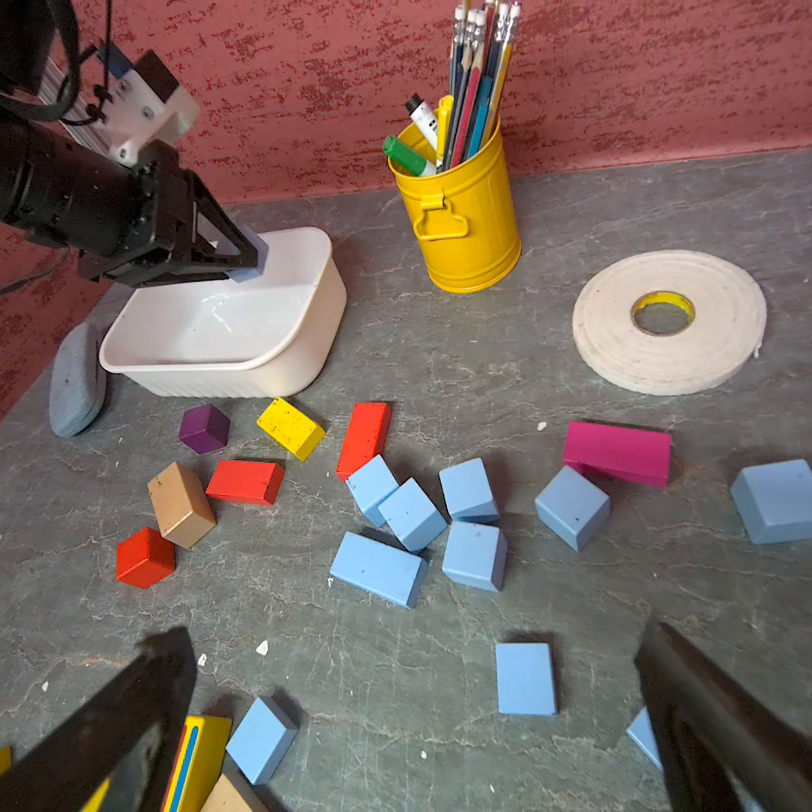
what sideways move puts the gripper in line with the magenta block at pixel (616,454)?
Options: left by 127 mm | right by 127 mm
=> right by 127 mm
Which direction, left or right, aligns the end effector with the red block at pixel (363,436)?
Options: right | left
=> left
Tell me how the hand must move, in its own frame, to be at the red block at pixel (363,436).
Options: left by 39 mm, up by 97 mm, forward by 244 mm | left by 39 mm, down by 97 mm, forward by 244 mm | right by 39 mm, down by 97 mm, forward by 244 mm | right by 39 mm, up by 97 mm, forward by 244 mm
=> left by 39 mm, down by 97 mm, forward by 244 mm
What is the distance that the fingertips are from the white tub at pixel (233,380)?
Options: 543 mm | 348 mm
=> 348 mm
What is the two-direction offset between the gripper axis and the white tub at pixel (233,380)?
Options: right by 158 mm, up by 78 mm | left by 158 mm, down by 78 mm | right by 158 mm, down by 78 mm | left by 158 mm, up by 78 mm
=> left by 158 mm, down by 78 mm
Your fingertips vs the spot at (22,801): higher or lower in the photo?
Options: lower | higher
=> higher
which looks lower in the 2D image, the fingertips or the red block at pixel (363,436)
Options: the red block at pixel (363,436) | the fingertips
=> the fingertips
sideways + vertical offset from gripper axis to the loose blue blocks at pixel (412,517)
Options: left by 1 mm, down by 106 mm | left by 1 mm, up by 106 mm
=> left by 1 mm, down by 106 mm
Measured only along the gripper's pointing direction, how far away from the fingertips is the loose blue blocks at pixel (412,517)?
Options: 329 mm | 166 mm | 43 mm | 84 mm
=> 166 mm
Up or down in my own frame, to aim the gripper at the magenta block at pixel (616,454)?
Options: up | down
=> down
